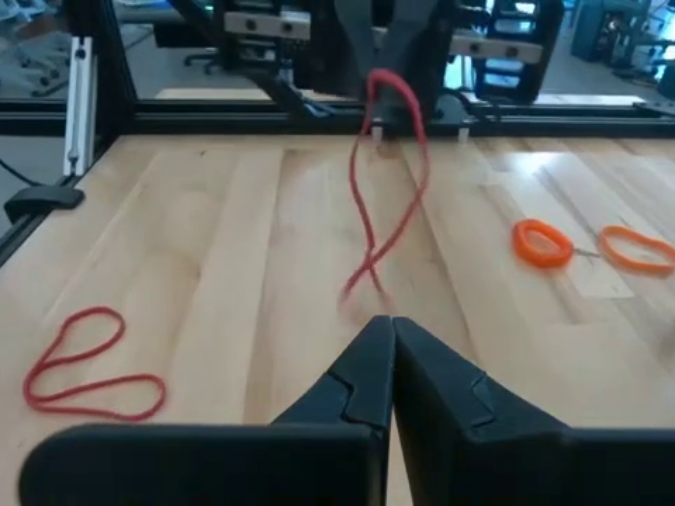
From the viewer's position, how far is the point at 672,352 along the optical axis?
0.280 m

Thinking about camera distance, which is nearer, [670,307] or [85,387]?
[85,387]

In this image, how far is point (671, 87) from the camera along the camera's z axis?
350.3 cm

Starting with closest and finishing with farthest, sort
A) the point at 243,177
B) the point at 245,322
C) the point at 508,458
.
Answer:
1. the point at 508,458
2. the point at 245,322
3. the point at 243,177

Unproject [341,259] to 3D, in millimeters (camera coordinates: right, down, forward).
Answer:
(3, 5, 358)

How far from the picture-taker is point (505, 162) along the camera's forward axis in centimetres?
51.0

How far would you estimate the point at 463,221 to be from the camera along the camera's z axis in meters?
0.407

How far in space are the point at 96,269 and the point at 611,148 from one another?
1.891ft

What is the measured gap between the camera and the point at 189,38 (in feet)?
2.942

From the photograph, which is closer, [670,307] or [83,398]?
[83,398]

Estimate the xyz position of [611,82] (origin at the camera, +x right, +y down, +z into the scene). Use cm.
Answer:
(231.4, -144.6, 373.7)

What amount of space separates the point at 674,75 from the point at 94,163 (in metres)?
4.389

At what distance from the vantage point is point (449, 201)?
435 millimetres

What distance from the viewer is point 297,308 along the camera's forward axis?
312 millimetres

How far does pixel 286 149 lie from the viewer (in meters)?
0.530

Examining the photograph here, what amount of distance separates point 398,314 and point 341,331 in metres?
0.043

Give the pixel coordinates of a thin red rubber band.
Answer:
(384, 197)

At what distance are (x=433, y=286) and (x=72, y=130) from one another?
1.319 ft
